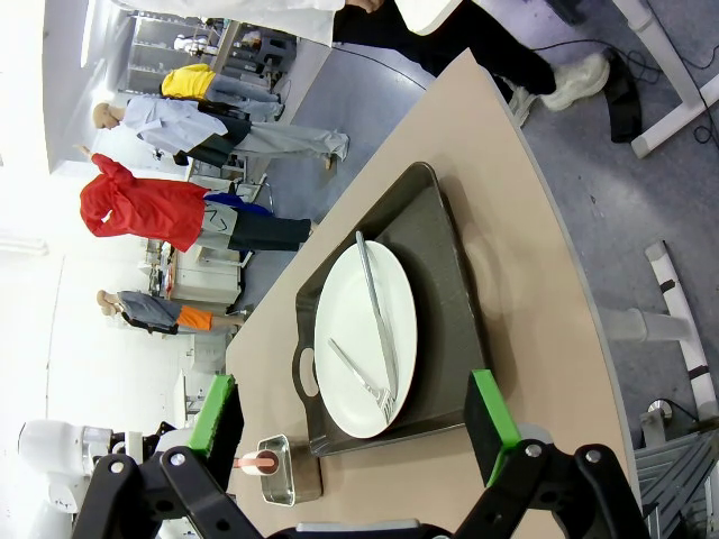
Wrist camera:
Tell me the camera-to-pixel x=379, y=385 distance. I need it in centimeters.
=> 49.5
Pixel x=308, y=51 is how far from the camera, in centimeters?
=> 355.7
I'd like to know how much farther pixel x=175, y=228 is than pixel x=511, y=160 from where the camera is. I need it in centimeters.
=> 205.8
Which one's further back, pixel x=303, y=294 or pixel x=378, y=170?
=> pixel x=303, y=294
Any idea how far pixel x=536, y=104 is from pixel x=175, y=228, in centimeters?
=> 216.6
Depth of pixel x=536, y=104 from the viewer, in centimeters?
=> 129.1
